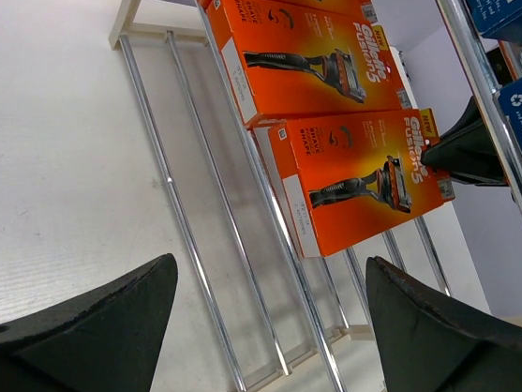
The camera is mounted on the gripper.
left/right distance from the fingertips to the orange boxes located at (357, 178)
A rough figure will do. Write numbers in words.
six centimetres to the right

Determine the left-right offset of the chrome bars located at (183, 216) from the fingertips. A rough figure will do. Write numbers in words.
twelve centimetres to the left

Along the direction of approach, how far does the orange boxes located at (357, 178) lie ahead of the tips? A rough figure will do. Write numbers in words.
thirteen centimetres

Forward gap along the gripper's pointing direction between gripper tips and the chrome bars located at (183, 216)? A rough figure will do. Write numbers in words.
nineteen centimetres

